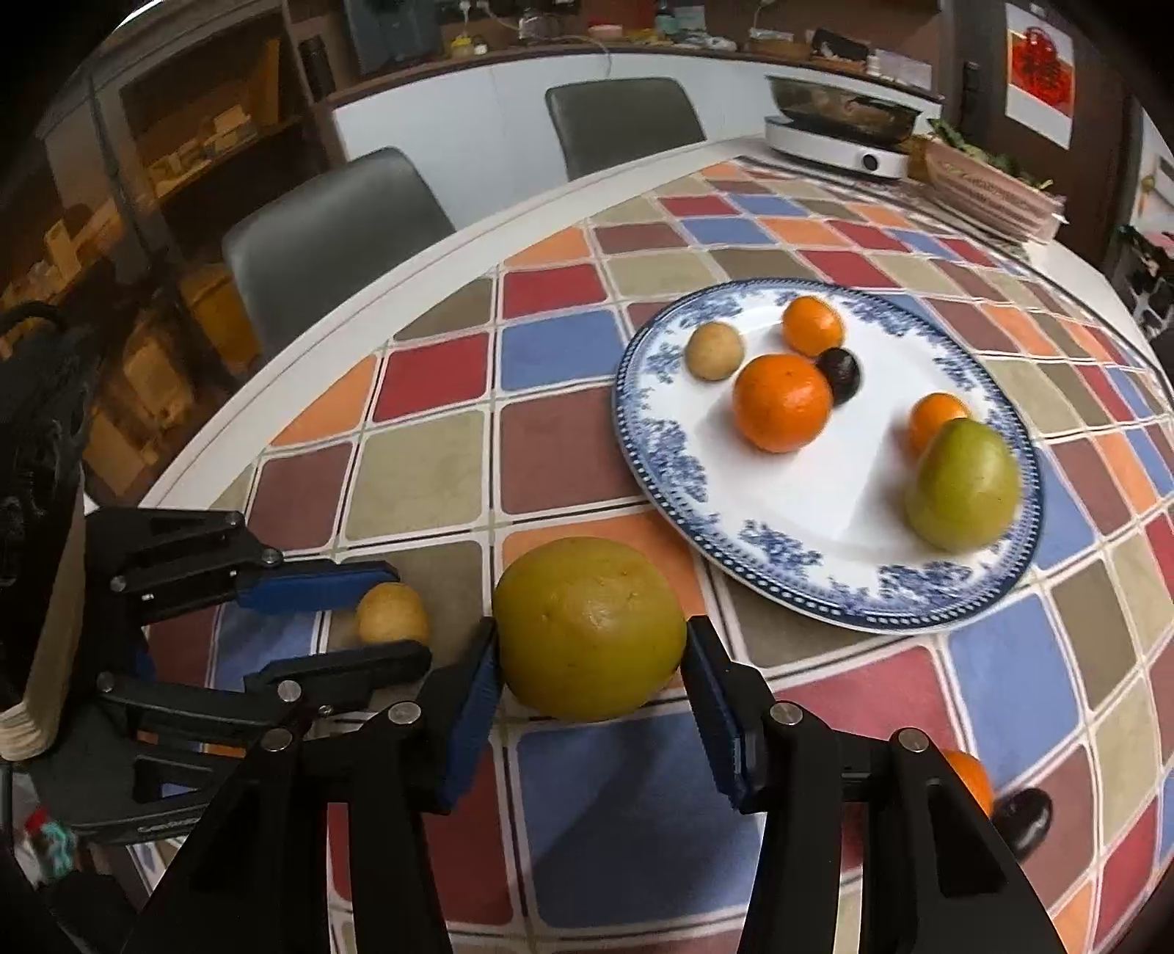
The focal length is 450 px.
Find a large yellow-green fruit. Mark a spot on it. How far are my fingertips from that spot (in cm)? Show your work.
Where the fingertips would meet: pixel (597, 630), depth ≈ 12.9 cm
Large yellow-green fruit: pixel (588, 621), depth ≈ 9.4 cm
Forward = object depth - fingertip depth = 9.4 - 12.9 = -3.5 cm
Right of the fingertips ≈ -0.2 cm
Down from the fingertips ≈ -1.2 cm
Distance = √(forward² + right² + down²) = √((-3.5)² + (-0.2)² + (-1.2)²) = 3.7 cm
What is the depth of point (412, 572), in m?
0.168
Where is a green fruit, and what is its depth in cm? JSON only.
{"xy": [963, 492], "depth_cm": 11.3}
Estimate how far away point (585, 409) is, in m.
0.207
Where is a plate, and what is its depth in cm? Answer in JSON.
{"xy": [808, 528], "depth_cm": 15.3}
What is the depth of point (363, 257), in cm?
59.2
